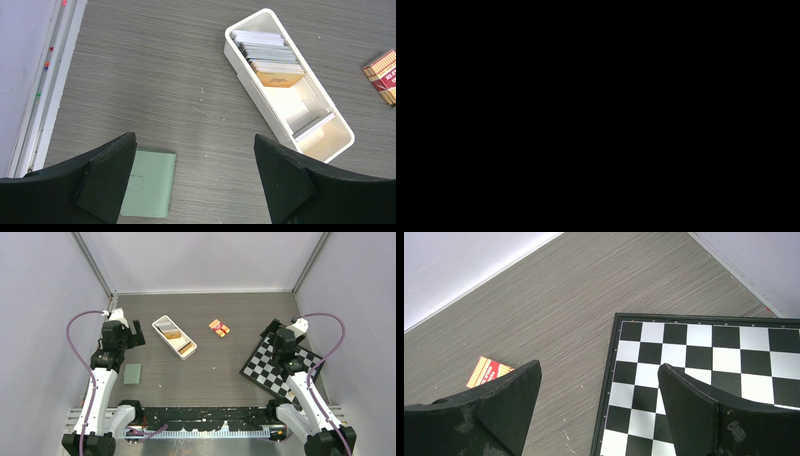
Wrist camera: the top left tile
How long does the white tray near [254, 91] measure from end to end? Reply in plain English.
I'd say 10.6 inches.
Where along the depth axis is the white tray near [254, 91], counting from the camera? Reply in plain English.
That's 13.8 inches.
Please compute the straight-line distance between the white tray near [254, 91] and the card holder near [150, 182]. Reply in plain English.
approx 9.1 inches
